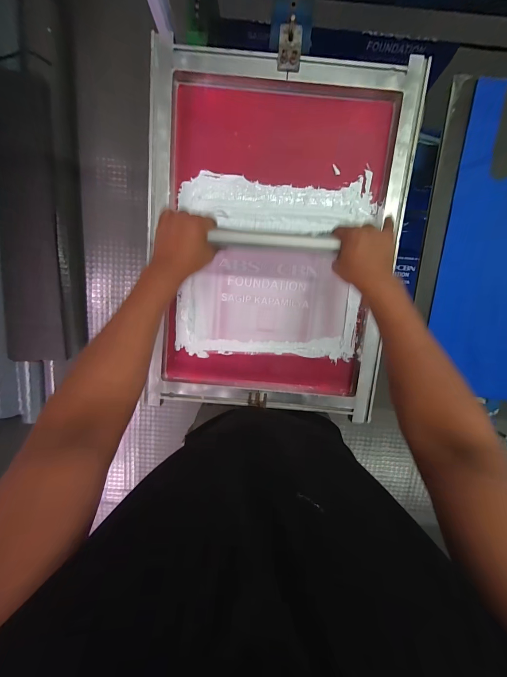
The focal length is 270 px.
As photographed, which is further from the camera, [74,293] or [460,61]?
[74,293]

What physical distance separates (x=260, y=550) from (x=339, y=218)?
23.82 inches

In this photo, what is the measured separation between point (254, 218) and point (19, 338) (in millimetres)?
1370

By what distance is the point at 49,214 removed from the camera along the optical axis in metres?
1.183

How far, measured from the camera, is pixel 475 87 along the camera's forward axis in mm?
486

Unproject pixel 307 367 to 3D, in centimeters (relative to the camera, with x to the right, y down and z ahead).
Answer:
(11.9, 6.2, 58.4)

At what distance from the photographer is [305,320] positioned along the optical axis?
0.558 metres

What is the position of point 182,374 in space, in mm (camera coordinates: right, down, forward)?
(-153, 77, 575)

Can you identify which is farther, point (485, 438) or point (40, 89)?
point (40, 89)

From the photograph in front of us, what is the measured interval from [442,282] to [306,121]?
449 mm

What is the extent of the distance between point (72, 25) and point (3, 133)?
53.2 centimetres

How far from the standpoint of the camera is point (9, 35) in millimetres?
1059

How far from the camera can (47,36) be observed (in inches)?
43.28

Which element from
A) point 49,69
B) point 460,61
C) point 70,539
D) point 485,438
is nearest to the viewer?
point 70,539

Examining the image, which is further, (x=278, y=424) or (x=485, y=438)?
(x=278, y=424)

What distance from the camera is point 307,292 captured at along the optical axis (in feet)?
1.804

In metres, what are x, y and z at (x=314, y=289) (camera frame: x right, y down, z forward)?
(0.126, -0.100, 0.549)

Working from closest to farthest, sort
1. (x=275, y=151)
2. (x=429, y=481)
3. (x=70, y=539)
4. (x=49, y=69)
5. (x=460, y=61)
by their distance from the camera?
(x=70, y=539)
(x=429, y=481)
(x=275, y=151)
(x=460, y=61)
(x=49, y=69)

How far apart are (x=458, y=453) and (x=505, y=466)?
0.039 meters

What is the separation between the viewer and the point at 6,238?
1.181m

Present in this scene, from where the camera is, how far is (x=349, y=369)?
57.5cm

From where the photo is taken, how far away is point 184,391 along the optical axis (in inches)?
21.28

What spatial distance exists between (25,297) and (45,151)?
64.4 centimetres
